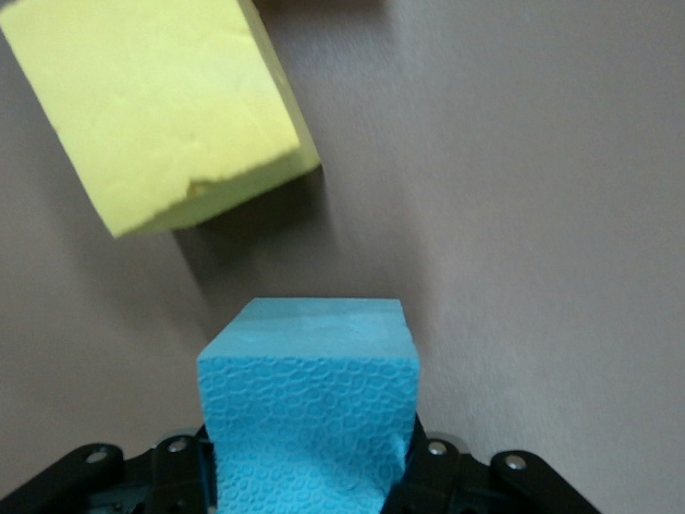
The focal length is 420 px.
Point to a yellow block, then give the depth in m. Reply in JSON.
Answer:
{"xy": [159, 105], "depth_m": 0.108}

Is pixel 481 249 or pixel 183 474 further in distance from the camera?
pixel 481 249

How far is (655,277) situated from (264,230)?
15.7cm

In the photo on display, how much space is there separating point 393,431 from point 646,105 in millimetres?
151

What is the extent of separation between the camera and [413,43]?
15.9 cm

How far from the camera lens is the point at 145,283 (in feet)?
0.581

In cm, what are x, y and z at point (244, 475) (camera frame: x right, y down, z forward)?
(-2.7, 6.1, 11.7)

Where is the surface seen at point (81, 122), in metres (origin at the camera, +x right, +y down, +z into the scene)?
(-0.067, -0.035, 0.109)

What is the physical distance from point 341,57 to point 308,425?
0.131 m

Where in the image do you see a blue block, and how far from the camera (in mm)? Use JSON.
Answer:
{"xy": [310, 379], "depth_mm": 110}

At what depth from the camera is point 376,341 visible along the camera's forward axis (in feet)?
0.393

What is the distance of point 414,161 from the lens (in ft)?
0.539

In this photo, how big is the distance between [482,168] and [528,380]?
0.089 meters

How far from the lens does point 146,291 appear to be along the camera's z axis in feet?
0.582

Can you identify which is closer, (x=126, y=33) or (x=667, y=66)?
(x=126, y=33)

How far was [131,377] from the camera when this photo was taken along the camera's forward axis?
0.183 metres

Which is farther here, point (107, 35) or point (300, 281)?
point (300, 281)

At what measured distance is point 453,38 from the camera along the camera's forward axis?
0.518 feet

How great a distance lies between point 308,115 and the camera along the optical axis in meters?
0.165
